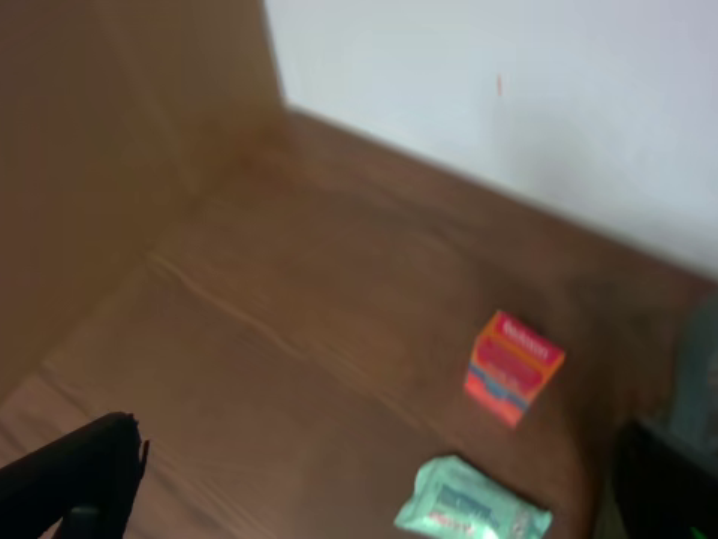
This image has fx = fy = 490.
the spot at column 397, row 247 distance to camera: 25.8 inches
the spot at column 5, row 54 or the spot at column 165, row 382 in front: the spot at column 5, row 54
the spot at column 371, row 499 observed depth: 19.6 inches
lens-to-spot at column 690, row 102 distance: 18.1 inches
